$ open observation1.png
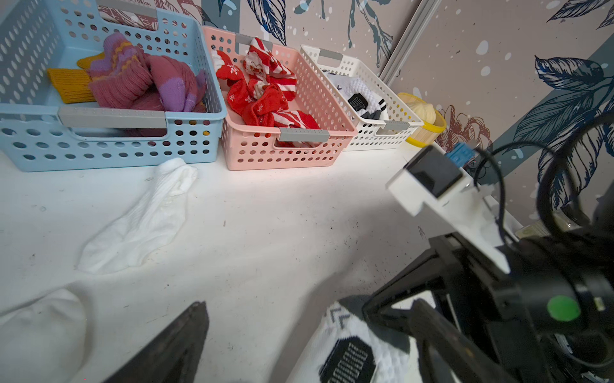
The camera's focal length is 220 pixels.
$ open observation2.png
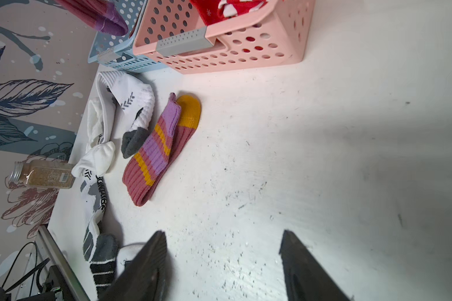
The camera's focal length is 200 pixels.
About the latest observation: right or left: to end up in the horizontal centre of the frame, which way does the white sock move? right
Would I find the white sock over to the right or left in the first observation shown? left
